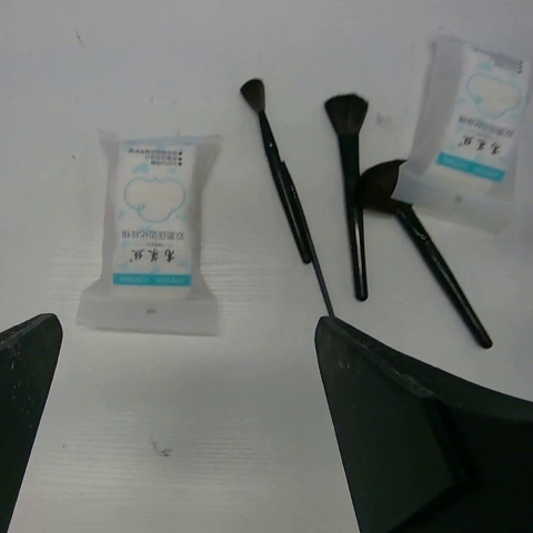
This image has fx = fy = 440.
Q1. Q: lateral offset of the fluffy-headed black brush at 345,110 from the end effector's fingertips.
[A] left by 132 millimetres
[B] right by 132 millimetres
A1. [B] right by 132 millimetres

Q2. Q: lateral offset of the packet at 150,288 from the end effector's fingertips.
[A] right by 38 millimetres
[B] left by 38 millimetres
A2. [B] left by 38 millimetres

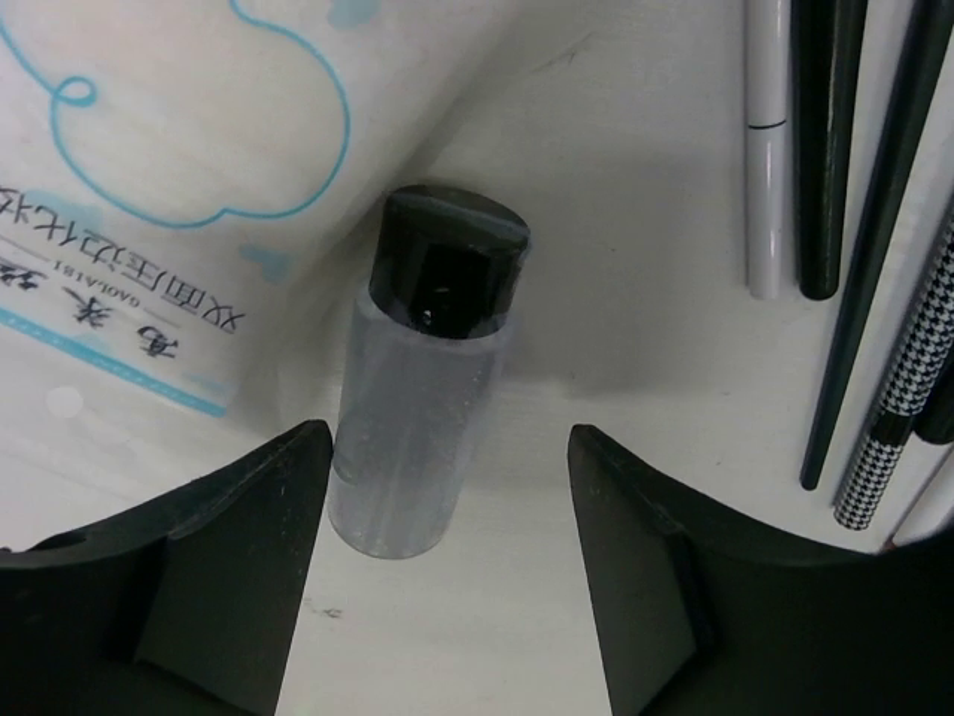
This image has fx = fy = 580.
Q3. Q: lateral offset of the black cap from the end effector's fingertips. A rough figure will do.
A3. Right by 2 millimetres

